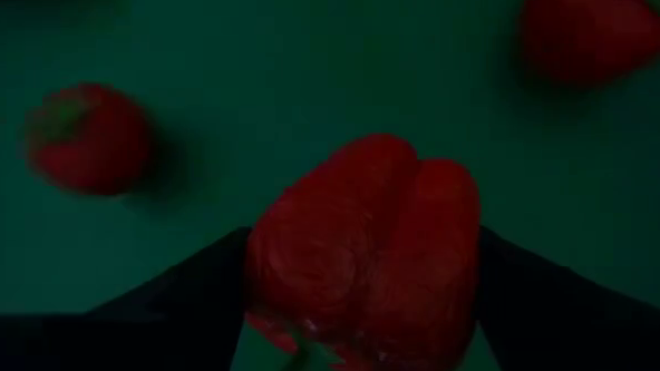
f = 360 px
Prompt: How much extra distance from the camera does the spot at (552, 210) have compared with the spot at (456, 316)? Use a full sentence.
Response: The offset in depth of the spot at (552, 210) relative to the spot at (456, 316) is 99 mm.

Prompt: Is the spot at (264, 13) more distant from the camera than 490 mm? Write 1 for yes and 0 for no.
Response: 0

Prompt: Which is closer to the camera if you compare the spot at (9, 109) and the spot at (258, 114)? Use a full sentence.
Response: Of the two, the spot at (9, 109) and the spot at (258, 114), the one nearest the camera is the spot at (258, 114).

Prompt: The spot at (401, 97) — depth? Use a full sentence.
Response: The spot at (401, 97) has a depth from the camera of 215 mm.

Prompt: Please compute the straight-line distance between the spot at (258, 114) and the spot at (552, 210). Use a full sentence.
Response: The estimated distance from the spot at (552, 210) to the spot at (258, 114) is 177 mm.

Prompt: Let me know the depth of the spot at (96, 304). Use a full sentence.
Response: Seen from the camera, the spot at (96, 304) lies at a depth of 219 mm.

